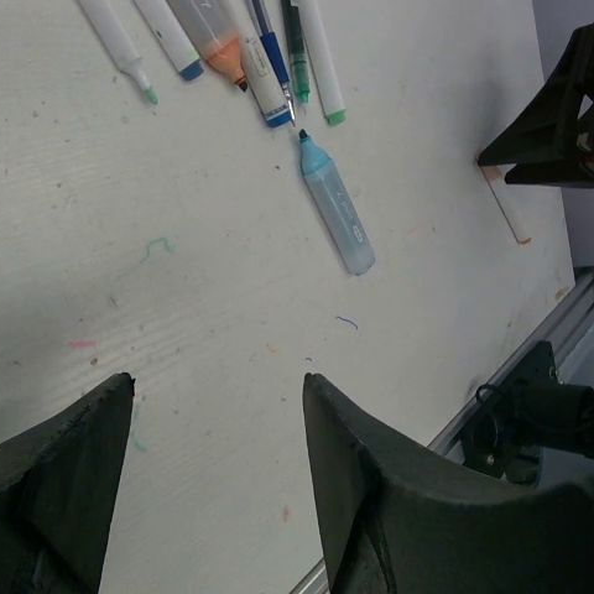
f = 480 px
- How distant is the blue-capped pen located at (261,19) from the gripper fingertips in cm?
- 23 cm
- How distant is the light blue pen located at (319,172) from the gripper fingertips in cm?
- 19 cm
